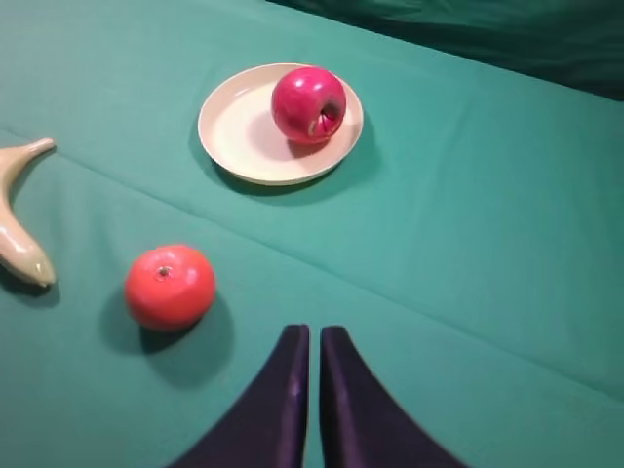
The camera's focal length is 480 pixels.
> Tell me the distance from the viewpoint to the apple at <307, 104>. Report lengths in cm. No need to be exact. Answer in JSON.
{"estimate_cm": 48}
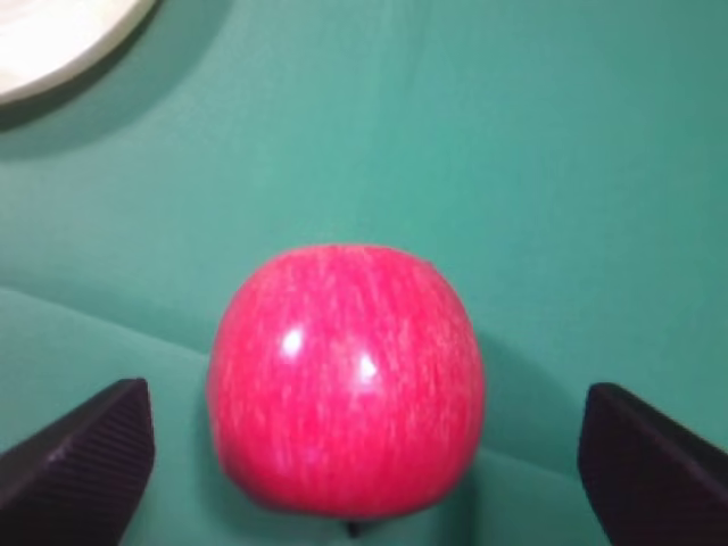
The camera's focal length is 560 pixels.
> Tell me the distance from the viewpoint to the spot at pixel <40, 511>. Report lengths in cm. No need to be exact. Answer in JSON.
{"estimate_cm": 8}
